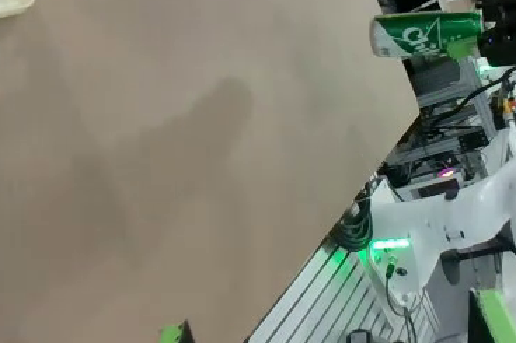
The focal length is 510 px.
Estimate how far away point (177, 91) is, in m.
0.472
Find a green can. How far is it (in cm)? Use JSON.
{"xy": [428, 32], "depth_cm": 56.5}
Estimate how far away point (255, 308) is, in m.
0.490
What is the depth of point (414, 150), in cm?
279.7
